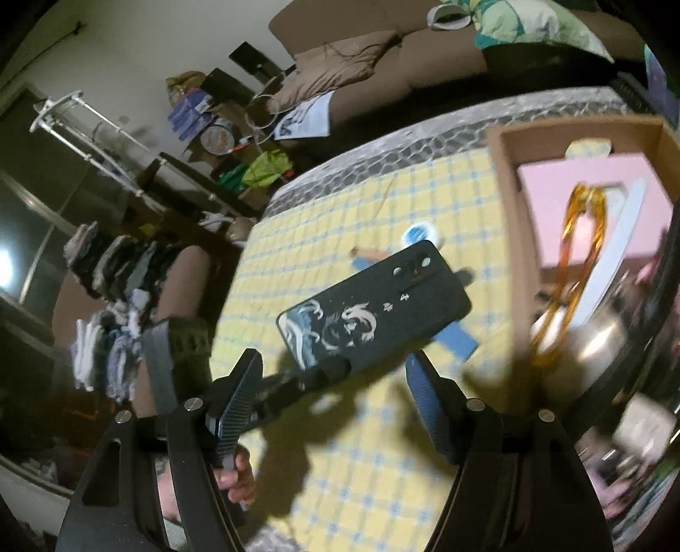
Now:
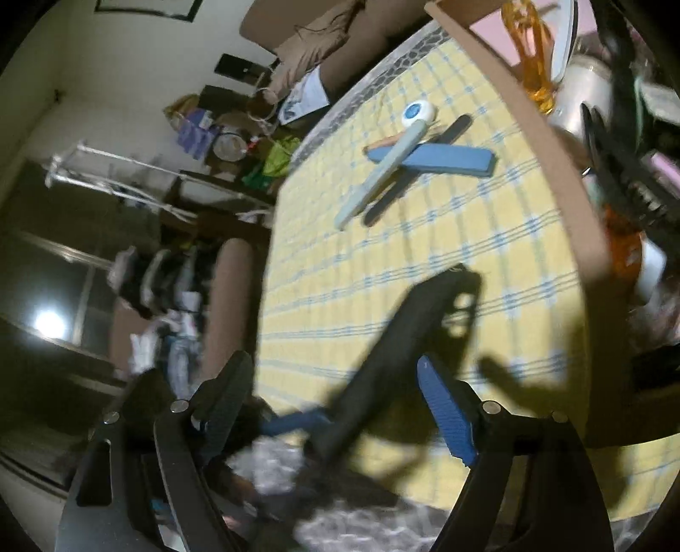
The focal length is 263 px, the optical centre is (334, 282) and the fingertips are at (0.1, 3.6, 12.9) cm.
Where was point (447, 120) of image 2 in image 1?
[447, 262]
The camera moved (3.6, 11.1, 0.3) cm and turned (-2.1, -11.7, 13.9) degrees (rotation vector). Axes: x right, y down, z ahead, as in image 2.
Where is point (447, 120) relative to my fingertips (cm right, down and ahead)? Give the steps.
In image 1: (447, 262)
Lens distortion: too large to triangulate
Estimated depth ≈ 22.1 cm
Right of the camera ≈ 12.1 cm
Down from the camera ≈ -17.2 cm
From the fingertips = (right, down, depth) − fingertips = (12.1, -17.2, 22.1) − (0.1, 3.6, 12.9) = (12.0, -20.8, 9.2) cm
Would closing now pinch that exact spot? no
